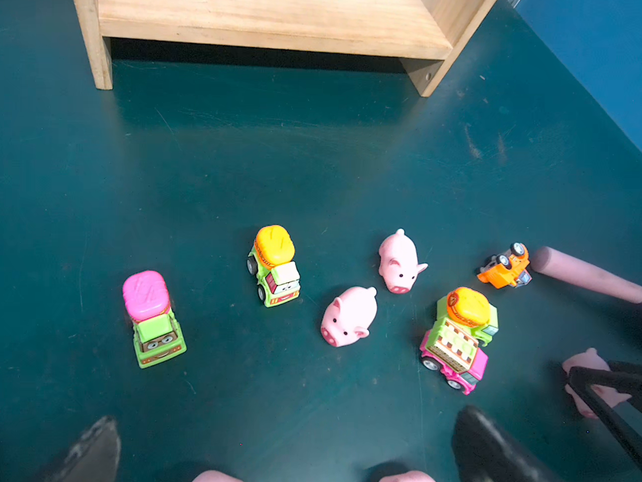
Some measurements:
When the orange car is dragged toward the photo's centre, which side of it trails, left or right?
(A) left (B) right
(B)
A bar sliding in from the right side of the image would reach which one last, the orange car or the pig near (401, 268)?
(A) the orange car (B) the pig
(B)
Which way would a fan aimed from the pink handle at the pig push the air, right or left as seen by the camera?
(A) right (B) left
(B)
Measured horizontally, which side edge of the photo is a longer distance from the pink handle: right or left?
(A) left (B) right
(A)
